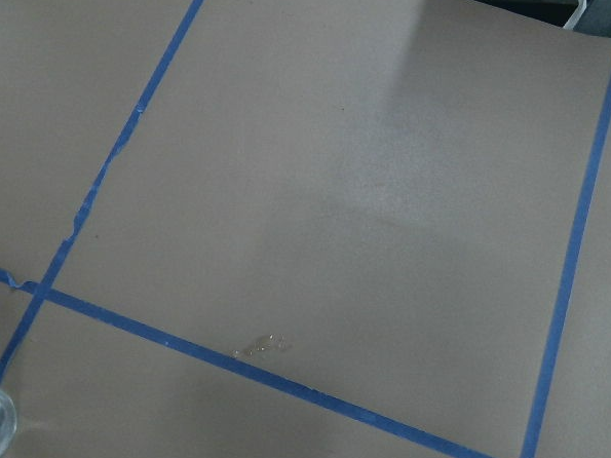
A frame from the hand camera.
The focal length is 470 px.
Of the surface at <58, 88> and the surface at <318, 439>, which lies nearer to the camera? Looks like the surface at <318, 439>.
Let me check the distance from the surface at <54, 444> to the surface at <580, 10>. About 60.1 cm.
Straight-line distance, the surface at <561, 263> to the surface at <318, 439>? About 24.5 cm.
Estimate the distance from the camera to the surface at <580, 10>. Its depth is about 46.1 cm.
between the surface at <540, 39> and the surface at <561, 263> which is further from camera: The surface at <540, 39> lies farther out.
